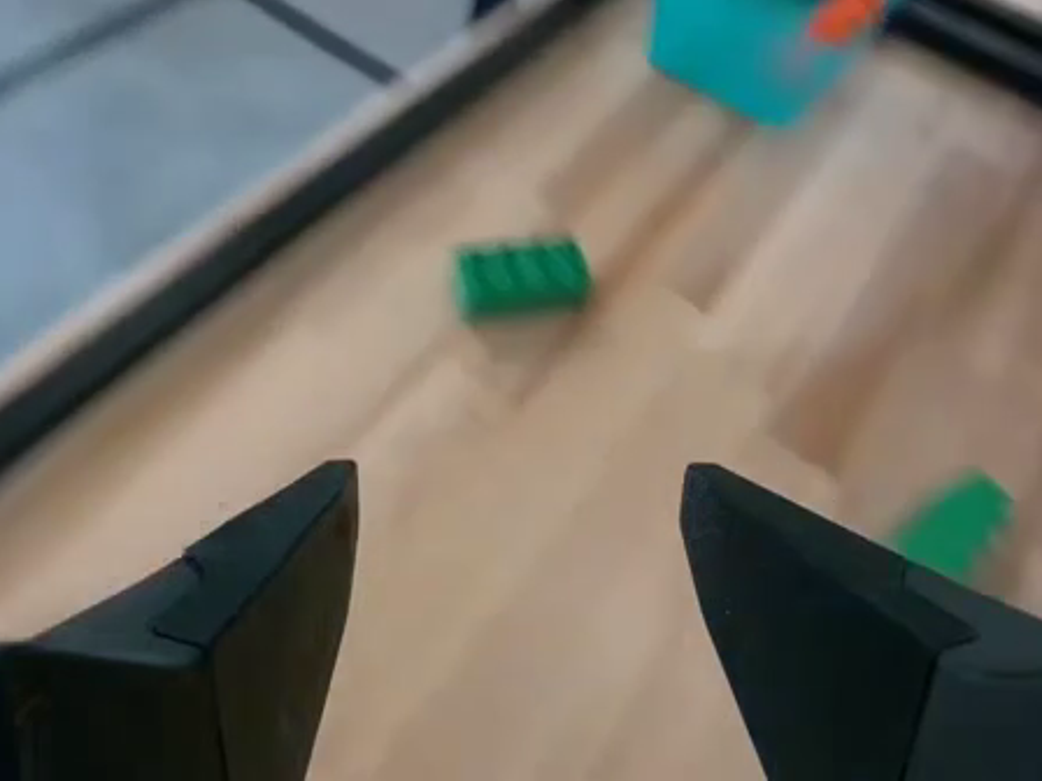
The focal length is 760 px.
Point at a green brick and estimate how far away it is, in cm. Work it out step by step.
Location: (524, 277)
Edges: (457, 285), (587, 270)
Span in the image = sqrt((587 - 457)^2 + (285 - 270)^2) = 131 px
Physical span ≈ 6.6 cm
Distance = focal length * physical span / span in the image = 760 * 6.6 / 131 = 38.3 cm
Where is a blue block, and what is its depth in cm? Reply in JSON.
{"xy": [731, 15], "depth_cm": 44.7}
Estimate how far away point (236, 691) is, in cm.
6.2
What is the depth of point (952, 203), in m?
0.465
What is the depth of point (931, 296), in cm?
42.0
